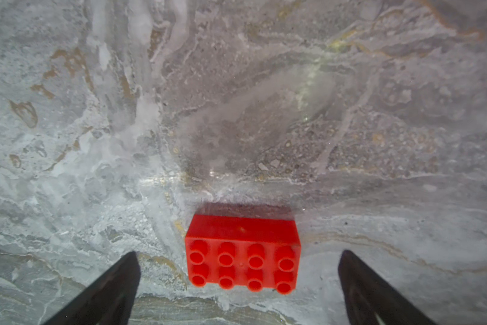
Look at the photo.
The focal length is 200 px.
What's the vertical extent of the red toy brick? It stands 2.4 centimeters high.
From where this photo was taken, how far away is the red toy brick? Roughly 10.7 centimeters.
